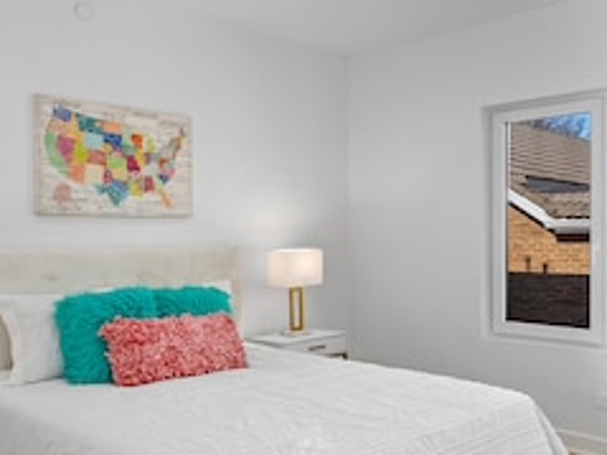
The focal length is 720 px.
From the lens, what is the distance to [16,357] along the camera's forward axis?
127 inches

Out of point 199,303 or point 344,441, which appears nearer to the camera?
point 344,441

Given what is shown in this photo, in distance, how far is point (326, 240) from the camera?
500cm

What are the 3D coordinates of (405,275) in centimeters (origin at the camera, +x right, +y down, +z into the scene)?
(69, 33, 480)

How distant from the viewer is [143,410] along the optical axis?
2.71 m

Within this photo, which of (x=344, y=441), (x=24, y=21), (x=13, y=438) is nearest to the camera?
(x=344, y=441)

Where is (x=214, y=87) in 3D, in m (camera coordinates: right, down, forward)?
(-0.52, -0.84, 4.37)

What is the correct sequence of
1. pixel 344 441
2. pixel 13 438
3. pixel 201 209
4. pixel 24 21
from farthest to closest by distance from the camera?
pixel 201 209 > pixel 24 21 > pixel 13 438 > pixel 344 441

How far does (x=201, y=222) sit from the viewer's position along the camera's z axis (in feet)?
14.1

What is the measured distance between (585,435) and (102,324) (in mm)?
2647

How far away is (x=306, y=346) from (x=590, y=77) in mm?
2245

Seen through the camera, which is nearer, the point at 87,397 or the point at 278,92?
the point at 87,397

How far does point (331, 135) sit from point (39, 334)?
2505 mm

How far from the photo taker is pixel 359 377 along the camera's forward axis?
3.18 metres

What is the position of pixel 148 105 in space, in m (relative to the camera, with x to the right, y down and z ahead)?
(-0.85, -0.68, 4.06)

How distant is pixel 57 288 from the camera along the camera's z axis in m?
3.60

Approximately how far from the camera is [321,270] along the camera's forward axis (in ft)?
14.9

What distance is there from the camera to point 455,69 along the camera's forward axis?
14.7 ft

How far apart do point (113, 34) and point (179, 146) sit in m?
0.69

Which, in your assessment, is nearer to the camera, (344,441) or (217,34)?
(344,441)

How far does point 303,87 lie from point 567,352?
239 cm

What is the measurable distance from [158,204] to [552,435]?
239 cm

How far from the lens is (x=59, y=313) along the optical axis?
332cm
